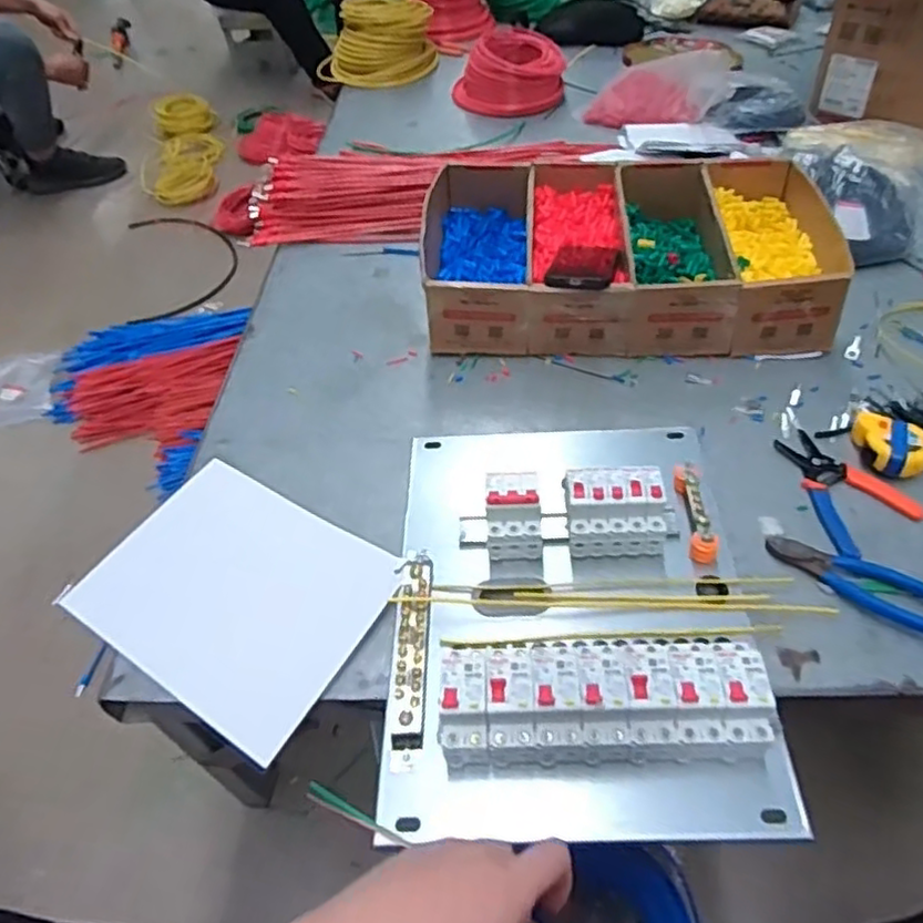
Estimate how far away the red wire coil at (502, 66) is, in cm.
155.4
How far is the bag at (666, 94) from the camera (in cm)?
142.2
